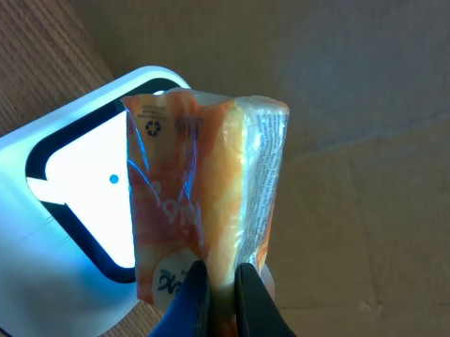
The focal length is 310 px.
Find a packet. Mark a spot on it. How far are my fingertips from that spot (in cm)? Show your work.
Where the fingertips would meet: pixel (231, 278), depth ≈ 9.5 cm
Packet: pixel (206, 137), depth ≈ 7.2 cm
Ahead = object depth − fingertip depth = 7.2 − 9.5 = -2.3 cm
Right of the fingertips ≈ -0.6 cm
Down from the fingertips ≈ -4.2 cm
Straight-line distance = √(ahead² + right² + down²) = √((-2.3)² + (-0.6)² + (-4.2)²) = 4.8 cm
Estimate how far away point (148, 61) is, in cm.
23.7
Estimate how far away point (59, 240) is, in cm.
11.7
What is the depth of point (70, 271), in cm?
12.0
